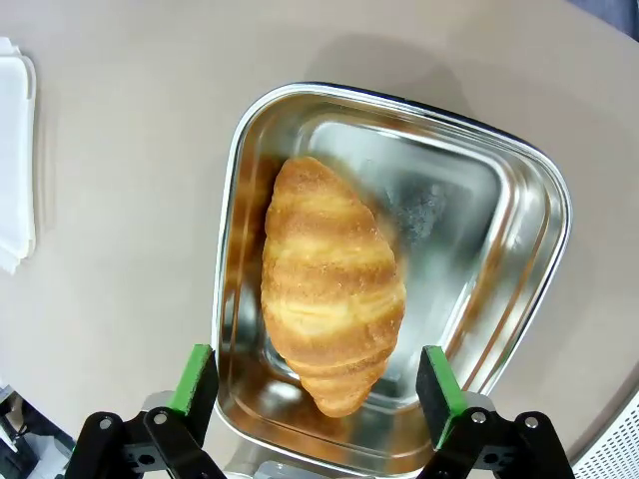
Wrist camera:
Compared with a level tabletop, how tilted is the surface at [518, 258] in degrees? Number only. 87
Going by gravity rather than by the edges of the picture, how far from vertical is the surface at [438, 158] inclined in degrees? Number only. 87
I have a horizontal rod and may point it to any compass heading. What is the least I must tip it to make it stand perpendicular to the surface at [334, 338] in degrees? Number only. 76
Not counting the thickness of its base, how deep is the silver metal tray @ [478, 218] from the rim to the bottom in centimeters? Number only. 5.3
